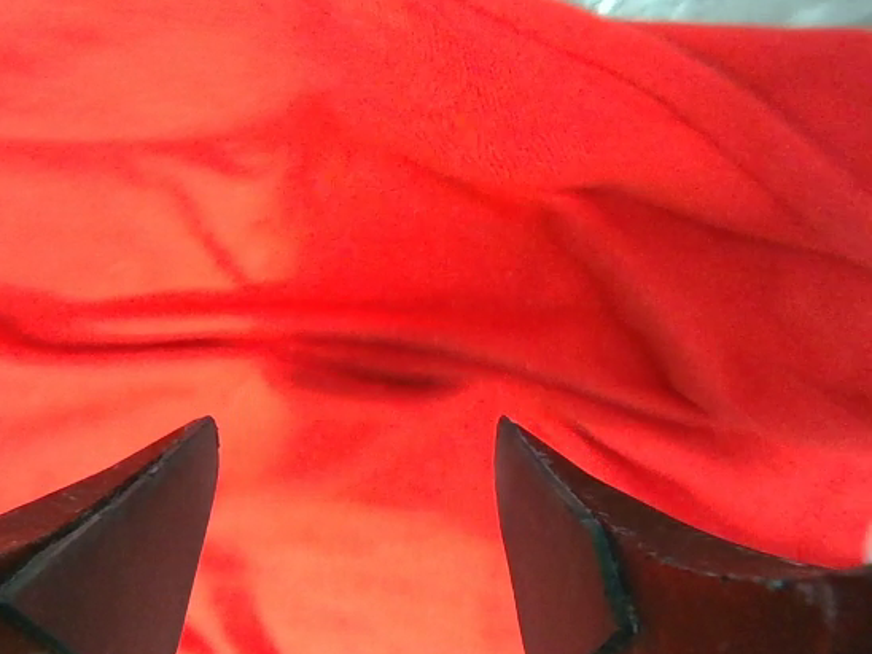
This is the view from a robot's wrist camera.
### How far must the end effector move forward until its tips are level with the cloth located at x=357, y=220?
4.3 centimeters

